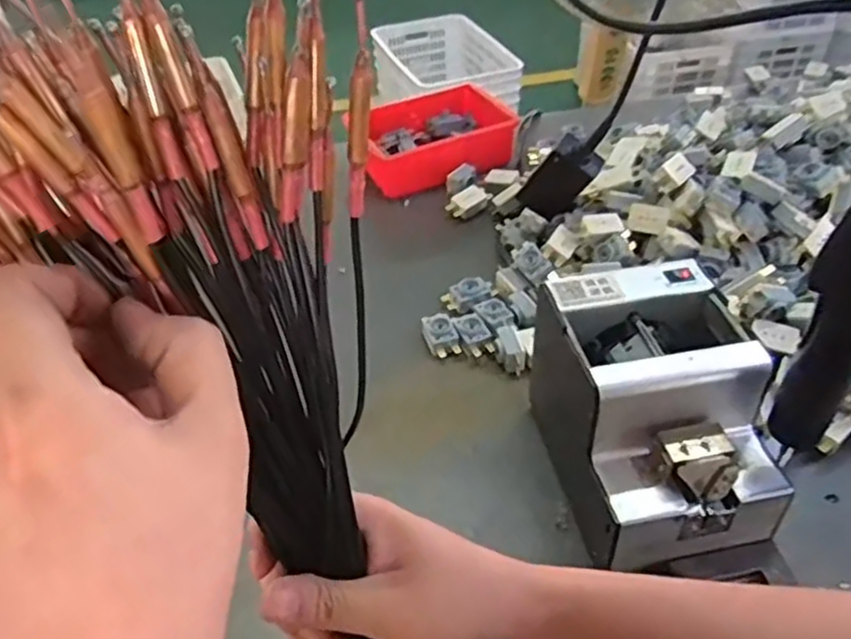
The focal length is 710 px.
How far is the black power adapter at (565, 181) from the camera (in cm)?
75.9
